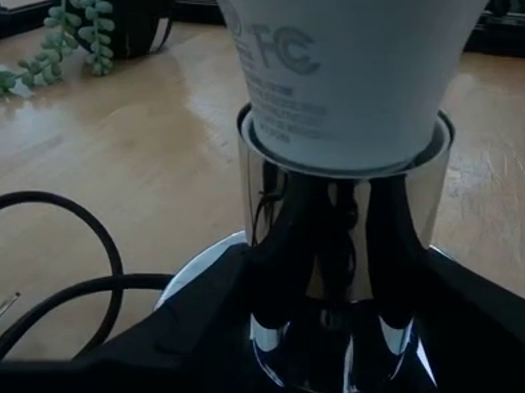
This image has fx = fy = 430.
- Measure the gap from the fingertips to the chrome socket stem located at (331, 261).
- Approximately 28mm.
